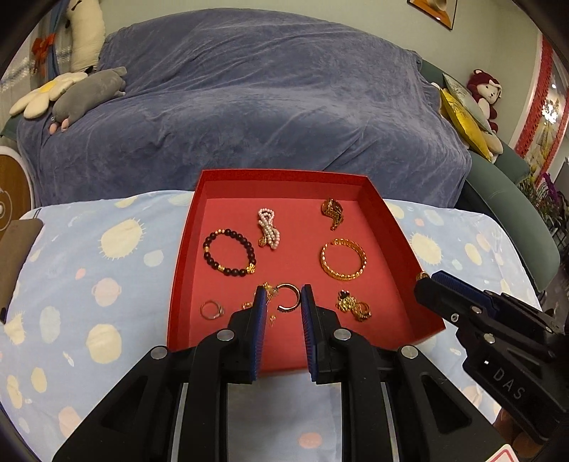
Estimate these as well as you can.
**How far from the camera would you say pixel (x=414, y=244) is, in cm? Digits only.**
30.2

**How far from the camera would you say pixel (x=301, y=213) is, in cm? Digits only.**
30.2

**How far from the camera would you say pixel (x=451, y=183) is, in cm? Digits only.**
83.2

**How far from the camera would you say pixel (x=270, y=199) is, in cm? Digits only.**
31.2

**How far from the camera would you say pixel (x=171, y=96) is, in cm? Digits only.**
65.9

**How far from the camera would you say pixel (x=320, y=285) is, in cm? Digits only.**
23.3

